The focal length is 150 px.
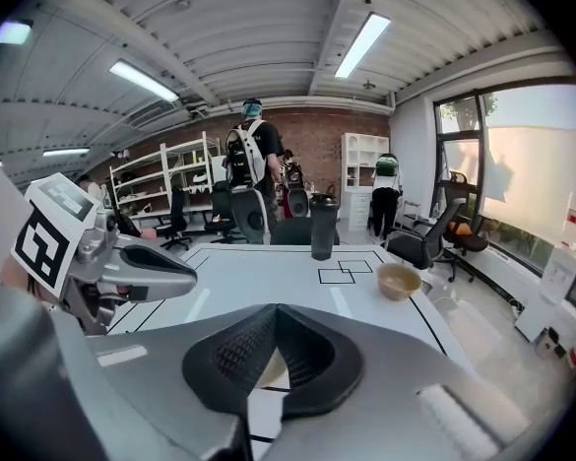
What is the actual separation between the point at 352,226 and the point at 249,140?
95.84 inches

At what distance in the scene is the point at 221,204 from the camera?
231.9 centimetres

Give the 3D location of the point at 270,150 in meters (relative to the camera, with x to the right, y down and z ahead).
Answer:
(-0.124, -0.588, 0.999)

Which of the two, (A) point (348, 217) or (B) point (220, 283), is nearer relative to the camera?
(B) point (220, 283)

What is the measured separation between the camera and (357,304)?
0.302 metres

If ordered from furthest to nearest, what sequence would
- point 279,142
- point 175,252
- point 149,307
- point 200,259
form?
1. point 175,252
2. point 279,142
3. point 200,259
4. point 149,307

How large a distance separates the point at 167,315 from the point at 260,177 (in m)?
0.959

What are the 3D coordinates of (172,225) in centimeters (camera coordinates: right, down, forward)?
(-186.8, -8.4, 201.9)

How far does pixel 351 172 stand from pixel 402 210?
1.268 m

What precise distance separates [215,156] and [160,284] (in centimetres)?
338.7

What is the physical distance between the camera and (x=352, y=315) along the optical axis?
0.276 metres

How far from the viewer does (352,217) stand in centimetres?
269.6

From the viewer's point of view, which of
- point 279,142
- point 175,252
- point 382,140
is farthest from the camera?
point 382,140

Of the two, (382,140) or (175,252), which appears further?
(382,140)

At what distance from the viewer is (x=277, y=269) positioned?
44.3 cm

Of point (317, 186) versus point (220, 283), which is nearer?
point (220, 283)

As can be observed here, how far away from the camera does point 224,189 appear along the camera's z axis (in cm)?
236.1

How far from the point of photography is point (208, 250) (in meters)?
0.562

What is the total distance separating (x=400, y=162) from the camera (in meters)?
2.572

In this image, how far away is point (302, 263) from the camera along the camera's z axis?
470 mm

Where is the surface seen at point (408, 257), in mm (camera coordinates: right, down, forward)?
(1038, 234, 1088)

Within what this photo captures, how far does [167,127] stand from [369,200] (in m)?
4.537

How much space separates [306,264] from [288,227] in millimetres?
487
